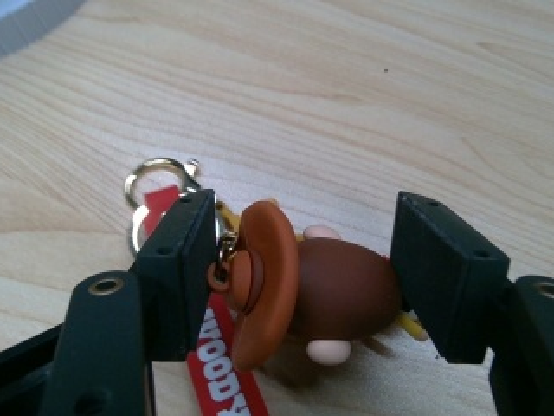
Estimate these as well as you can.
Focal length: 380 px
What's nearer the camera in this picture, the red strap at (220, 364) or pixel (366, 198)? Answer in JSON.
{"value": "red strap at (220, 364)"}

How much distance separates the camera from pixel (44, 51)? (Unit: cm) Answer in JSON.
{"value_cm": 16.7}

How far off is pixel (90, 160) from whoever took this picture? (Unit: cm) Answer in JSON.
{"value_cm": 14.1}

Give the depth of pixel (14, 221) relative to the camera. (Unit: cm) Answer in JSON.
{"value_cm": 12.8}

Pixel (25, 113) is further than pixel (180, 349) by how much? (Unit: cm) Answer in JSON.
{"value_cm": 7.5}

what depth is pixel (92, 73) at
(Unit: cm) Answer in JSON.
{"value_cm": 16.2}

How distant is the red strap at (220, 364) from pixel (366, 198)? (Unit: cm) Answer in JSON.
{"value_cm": 7.6}

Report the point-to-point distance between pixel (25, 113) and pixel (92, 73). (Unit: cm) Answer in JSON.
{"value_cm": 3.2}

